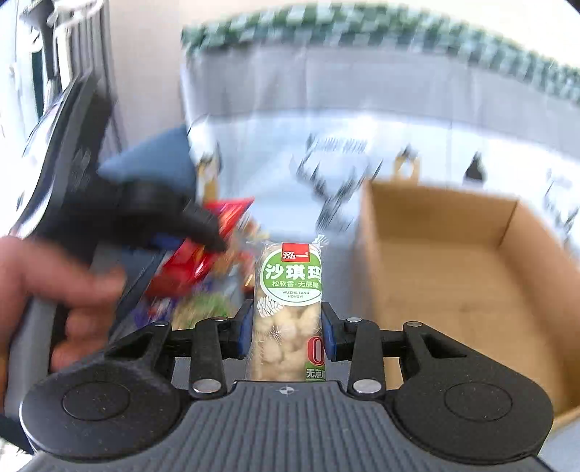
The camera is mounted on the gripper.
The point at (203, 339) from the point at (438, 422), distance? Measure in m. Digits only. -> 0.070
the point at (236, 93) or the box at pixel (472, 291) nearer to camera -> box at pixel (472, 291)
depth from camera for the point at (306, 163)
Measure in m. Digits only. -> 0.560
